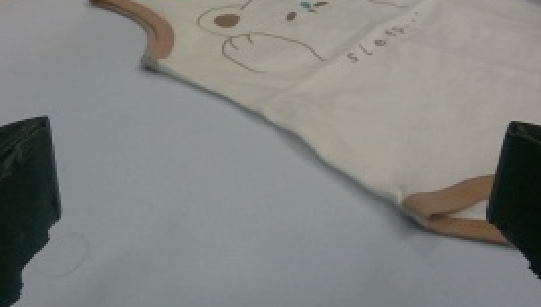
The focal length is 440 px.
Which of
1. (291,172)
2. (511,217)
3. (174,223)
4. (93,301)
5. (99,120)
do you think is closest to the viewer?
(511,217)

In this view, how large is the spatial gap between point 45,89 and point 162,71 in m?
0.07

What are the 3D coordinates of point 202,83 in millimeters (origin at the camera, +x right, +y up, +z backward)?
(-43, 44, -270)

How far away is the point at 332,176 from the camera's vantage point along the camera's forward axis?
8.48 inches

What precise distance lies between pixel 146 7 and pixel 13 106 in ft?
0.48

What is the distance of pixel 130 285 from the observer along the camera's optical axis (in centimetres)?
16.8

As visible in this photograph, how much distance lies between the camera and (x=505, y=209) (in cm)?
8.9

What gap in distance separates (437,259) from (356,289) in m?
0.04

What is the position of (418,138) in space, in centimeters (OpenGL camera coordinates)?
(7.7, 0.8, -23.7)

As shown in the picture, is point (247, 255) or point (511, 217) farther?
point (247, 255)

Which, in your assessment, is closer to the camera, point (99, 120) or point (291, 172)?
point (291, 172)

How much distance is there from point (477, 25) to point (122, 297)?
316 mm

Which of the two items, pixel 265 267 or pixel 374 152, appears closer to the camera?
pixel 265 267

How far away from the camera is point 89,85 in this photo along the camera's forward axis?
26.9cm

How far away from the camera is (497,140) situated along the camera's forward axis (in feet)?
0.78

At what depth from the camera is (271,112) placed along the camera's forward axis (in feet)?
0.82

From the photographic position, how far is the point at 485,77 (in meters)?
0.28

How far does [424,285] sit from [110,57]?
24.0 cm

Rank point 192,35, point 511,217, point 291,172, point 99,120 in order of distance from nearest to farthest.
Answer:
point 511,217
point 291,172
point 99,120
point 192,35

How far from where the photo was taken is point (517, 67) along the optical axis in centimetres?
29.7

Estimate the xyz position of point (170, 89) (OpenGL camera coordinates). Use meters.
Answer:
(-0.063, 0.040, -0.268)

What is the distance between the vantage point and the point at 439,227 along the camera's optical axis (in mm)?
193

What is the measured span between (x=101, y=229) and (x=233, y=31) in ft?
0.64
